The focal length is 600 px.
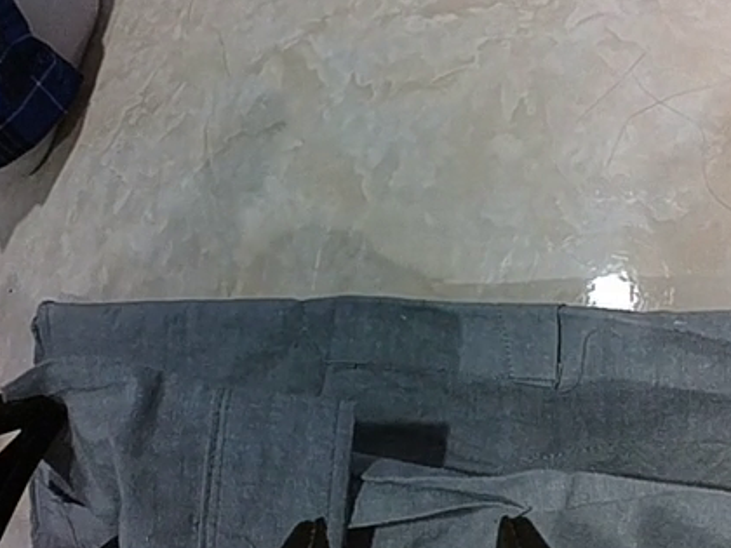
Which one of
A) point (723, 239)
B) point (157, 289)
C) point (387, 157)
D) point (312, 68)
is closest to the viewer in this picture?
point (723, 239)

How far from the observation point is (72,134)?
51.8cm

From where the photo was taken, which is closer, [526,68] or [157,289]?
[526,68]

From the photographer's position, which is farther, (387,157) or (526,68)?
(387,157)

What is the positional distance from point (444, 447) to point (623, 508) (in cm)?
8.8

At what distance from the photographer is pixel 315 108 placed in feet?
1.161

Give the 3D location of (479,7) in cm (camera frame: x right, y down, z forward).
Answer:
(6.3, -14.9, 30.5)

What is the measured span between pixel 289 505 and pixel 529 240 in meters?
0.158

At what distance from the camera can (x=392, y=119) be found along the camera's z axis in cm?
32.3

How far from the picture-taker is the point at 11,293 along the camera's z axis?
1.744 ft

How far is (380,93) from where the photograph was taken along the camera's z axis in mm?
330

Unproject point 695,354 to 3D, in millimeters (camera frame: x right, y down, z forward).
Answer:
(120, 31, 194)

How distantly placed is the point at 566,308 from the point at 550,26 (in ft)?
0.498

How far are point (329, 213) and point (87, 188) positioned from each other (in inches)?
10.69

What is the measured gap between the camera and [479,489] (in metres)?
0.216

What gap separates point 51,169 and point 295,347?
37.1 centimetres

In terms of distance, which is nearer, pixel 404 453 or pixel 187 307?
pixel 404 453

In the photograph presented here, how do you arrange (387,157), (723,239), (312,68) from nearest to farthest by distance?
(723,239), (387,157), (312,68)

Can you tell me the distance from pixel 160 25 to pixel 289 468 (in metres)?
0.414

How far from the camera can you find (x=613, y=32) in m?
0.262

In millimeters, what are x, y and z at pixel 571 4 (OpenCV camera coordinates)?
(107, -141, 276)

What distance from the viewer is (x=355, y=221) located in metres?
0.322

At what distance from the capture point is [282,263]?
34.4cm
